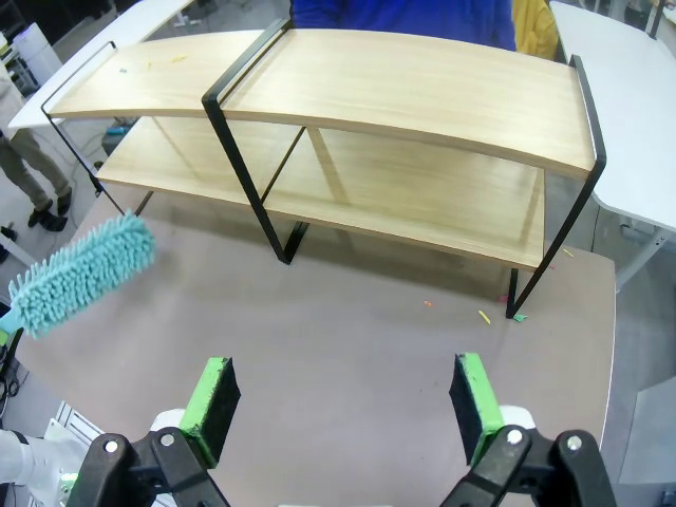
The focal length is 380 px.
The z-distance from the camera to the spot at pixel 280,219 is 0.740 m.
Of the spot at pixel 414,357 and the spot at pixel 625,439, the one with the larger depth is the spot at pixel 625,439.
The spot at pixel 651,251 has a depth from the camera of 0.756 m.
